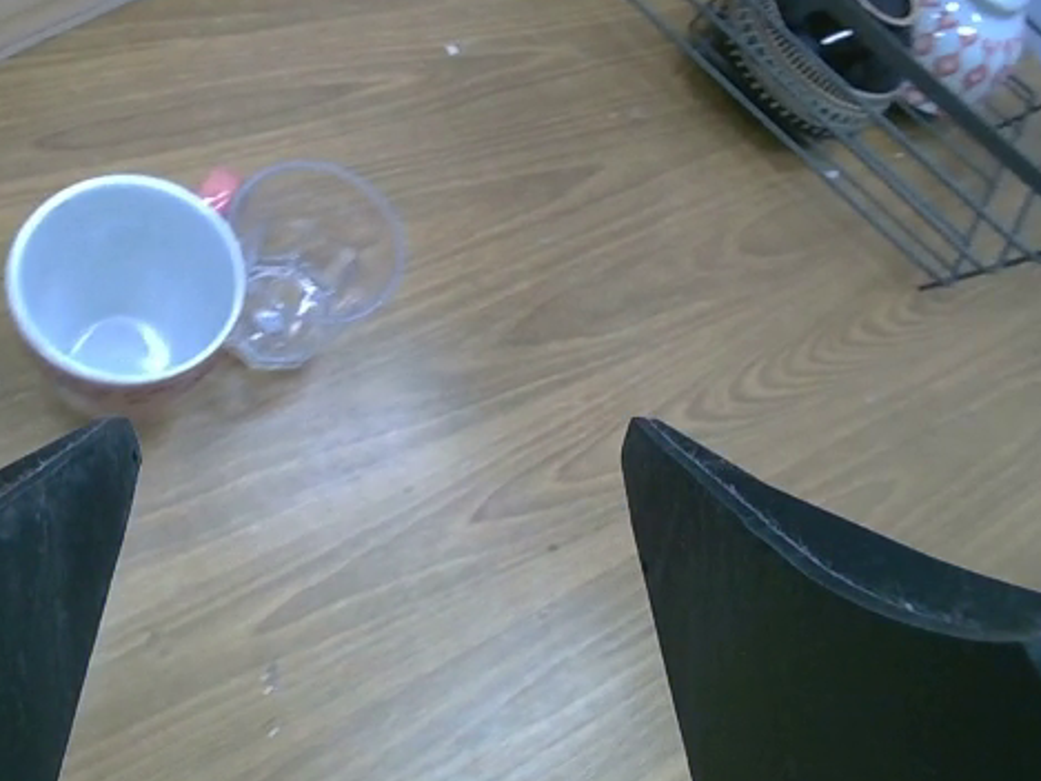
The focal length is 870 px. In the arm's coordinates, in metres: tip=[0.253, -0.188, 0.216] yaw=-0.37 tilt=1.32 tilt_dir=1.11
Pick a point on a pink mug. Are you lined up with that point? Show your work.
Pink mug: at (125, 271)
Going straight down, the gripper lands at: (214, 596)
Error right in the image: about -0.047 m
Error up in the image: about 0.104 m
Image right, in the arm's axes = (cos(yaw), sin(yaw)) = (cos(-0.37), sin(-0.37)) = (0.932, -0.362)
Image up, in the arm's axes = (-sin(yaw), cos(yaw)) = (0.362, 0.932)
Move = error right * image right + error up * image up = -0.047 * (0.932, -0.362) + 0.104 * (0.362, 0.932) = (-0.006, 0.114) m
Goal = tip + move = (0.253, -0.188) + (-0.006, 0.114) = (0.247, -0.074) m
Distance to move = sqrt((-0.006)^2 + 0.114^2) = 0.114 m
Lined up (within 0.02 m)? 0.114 >= 0.02, so no
